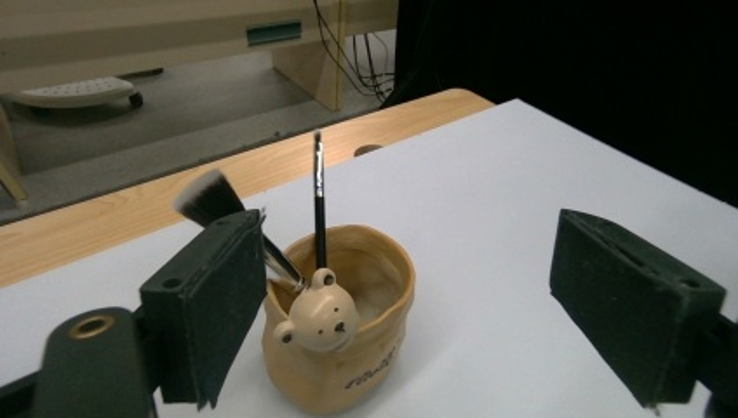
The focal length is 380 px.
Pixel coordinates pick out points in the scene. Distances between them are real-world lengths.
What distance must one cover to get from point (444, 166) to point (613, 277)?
33.8cm

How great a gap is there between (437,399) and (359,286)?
0.268 feet

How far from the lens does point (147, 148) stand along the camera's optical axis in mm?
1425

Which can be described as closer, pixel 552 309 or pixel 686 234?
pixel 552 309

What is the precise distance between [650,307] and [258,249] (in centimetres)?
8.1

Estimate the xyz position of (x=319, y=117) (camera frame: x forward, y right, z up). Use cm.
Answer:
(170.2, -22.6, 41.4)

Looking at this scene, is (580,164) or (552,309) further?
(580,164)

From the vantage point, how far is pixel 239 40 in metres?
1.319

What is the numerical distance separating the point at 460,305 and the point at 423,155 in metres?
0.192

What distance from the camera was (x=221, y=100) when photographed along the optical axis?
1.743m

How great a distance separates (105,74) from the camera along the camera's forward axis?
1.139 meters

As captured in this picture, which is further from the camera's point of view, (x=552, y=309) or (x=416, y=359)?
(x=552, y=309)

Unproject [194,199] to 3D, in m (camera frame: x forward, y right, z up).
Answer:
(0.156, -0.073, 0.004)

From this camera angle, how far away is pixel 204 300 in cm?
6.7

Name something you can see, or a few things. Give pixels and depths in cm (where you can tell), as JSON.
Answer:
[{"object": "pot", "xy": [340, 347], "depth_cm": 15.9}, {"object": "thin brush", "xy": [319, 204]}, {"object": "flat brush", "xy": [211, 197], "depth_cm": 15.9}]

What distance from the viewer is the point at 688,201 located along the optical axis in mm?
397

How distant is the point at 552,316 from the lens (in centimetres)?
27.6

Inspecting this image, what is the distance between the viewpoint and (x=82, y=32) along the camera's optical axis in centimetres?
104.9
